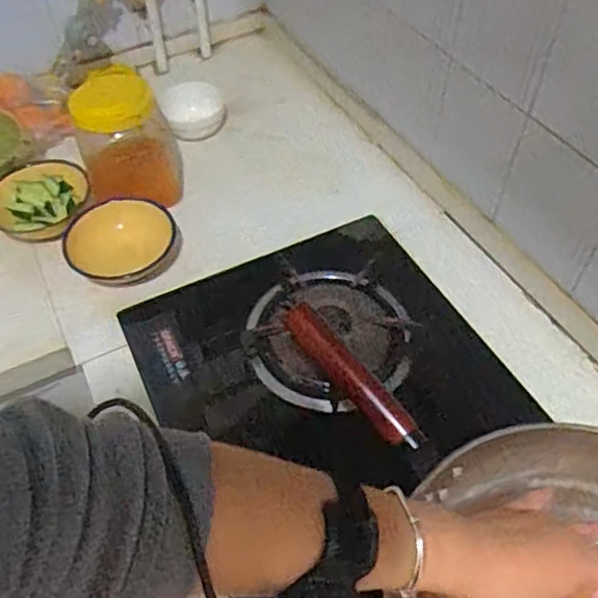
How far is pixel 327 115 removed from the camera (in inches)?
41.31

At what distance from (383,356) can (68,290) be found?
1.517 feet

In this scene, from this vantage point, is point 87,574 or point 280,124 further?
point 280,124

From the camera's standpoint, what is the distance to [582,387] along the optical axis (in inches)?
30.44

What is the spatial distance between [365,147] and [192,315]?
418mm

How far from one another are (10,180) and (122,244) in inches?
9.03

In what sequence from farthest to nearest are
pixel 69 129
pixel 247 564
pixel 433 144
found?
pixel 69 129 → pixel 433 144 → pixel 247 564

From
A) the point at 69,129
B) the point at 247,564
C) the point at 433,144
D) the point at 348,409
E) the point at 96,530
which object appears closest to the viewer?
the point at 96,530

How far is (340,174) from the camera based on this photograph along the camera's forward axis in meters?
0.973

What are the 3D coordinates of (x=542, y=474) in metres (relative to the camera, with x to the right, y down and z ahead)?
(0.214, 0.155, 0.558)

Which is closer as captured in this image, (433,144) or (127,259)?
(127,259)

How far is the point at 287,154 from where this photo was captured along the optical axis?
1015 mm

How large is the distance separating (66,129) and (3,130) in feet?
0.369

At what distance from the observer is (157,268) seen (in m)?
0.876

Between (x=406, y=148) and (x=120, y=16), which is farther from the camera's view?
(x=120, y=16)

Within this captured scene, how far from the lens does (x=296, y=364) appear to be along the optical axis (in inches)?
29.92

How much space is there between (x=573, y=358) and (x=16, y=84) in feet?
3.438

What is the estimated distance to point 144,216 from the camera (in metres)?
0.874

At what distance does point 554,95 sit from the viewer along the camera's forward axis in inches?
28.12

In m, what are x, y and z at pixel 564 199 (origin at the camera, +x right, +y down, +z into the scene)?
(0.321, -0.122, 0.754)

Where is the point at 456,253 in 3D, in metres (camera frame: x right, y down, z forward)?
(0.231, -0.068, 0.912)

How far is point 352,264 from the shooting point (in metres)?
0.865
